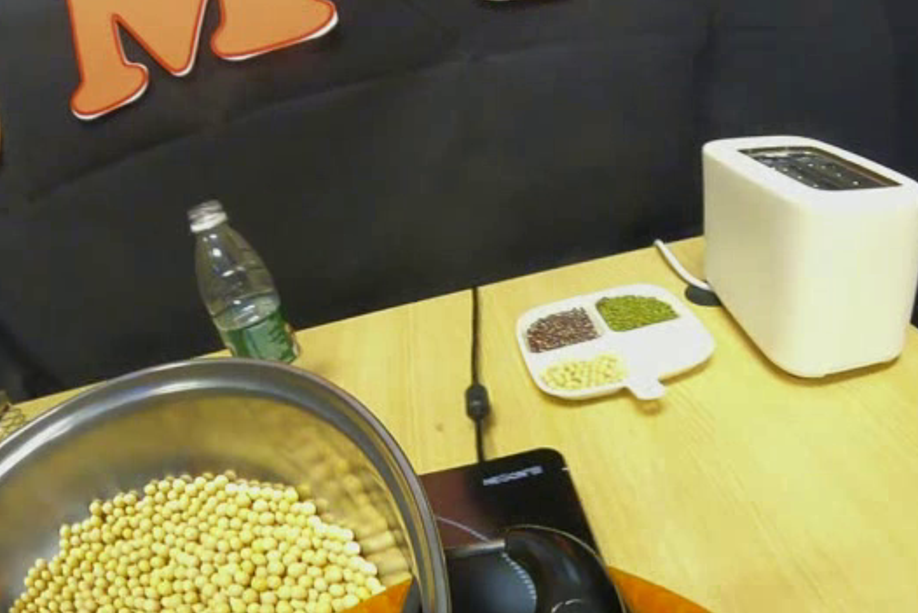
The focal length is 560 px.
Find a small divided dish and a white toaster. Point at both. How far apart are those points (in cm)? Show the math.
Small divided dish: at (664, 348), depth ≈ 44.6 cm
White toaster: at (812, 212), depth ≈ 30.5 cm
Offset in the image plane ≈ 11.8 cm
Depth offset = 44.6 − 30.5 = 14.1 cm
Straight-line distance = √(offset in the image plane² + depth offset²) = √(11.8² + 14.1²) = 18.4 cm
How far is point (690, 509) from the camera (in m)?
0.31
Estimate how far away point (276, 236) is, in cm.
65.6
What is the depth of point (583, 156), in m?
0.66
